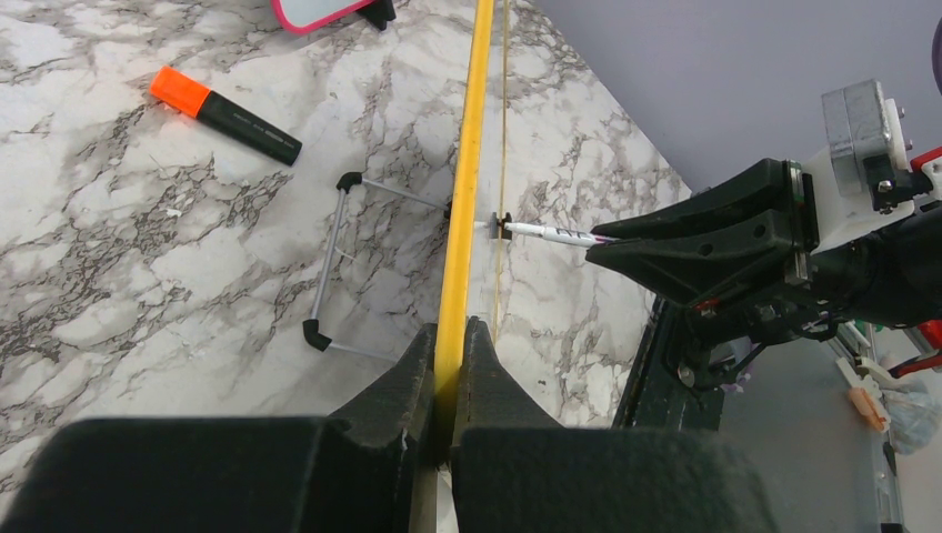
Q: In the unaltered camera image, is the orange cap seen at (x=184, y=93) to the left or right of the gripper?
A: Left
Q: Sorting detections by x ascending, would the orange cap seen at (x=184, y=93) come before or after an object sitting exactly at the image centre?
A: Before
